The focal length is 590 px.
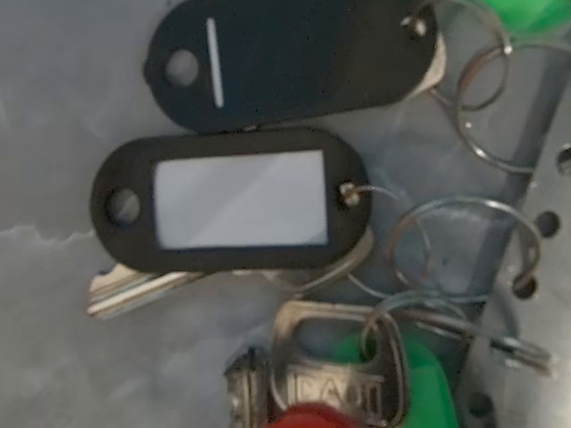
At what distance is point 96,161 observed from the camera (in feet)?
0.36

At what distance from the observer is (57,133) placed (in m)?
0.11

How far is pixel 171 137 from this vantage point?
102 millimetres

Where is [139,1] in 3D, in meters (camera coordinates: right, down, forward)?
(-0.026, -0.036, 0.102)

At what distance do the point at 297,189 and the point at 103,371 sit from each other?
0.05m

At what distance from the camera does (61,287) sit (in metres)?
0.11

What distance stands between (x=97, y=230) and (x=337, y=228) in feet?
0.14

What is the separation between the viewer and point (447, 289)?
10.2 centimetres

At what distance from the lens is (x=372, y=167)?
10.0 centimetres

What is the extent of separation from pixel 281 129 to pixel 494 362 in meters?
0.05

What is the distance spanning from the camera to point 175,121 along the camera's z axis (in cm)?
10.2

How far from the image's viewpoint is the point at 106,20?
10.4 cm

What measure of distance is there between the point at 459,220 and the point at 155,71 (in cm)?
5.7

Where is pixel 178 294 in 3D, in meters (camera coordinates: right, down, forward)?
(-0.019, 0.013, 0.110)

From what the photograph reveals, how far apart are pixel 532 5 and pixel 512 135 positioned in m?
0.02

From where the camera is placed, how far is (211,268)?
4.10 inches

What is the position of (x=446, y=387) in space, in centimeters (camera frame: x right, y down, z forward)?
(2.7, 2.6, 10.1)
